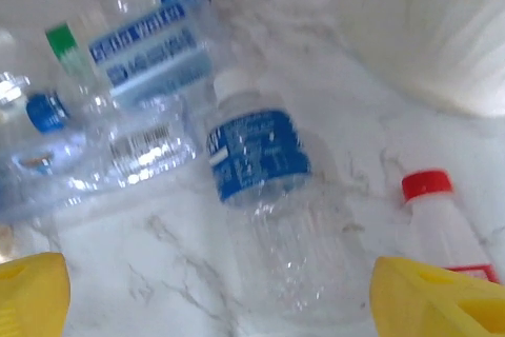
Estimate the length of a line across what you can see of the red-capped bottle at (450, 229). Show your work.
Real size ≈ 3.2 cm
Opposite edges: (420, 244), (468, 221)
Size in pixels = √((468 − 420)² + (244 − 221)²) = 53 px
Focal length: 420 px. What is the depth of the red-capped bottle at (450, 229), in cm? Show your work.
Distance = focal length × real size ÷ size in pixels = 420 × 3.2 ÷ 53 = 25.4 cm
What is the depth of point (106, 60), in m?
0.299
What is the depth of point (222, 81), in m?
0.296
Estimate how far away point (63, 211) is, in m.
0.322
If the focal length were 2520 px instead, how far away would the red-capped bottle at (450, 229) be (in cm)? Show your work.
Distance = focal length × real size ÷ size in pixels = 2520 × 3.2 ÷ 53 = 152.2 cm
